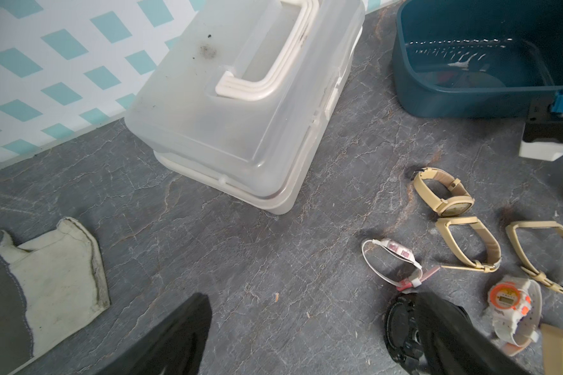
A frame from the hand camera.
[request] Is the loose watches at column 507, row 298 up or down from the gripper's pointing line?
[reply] down
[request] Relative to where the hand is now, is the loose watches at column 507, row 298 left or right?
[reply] right
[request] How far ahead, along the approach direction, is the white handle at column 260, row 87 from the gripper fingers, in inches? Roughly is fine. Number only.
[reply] 5
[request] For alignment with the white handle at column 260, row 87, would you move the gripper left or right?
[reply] left
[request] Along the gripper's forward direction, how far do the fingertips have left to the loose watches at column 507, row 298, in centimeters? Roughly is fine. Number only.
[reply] 8
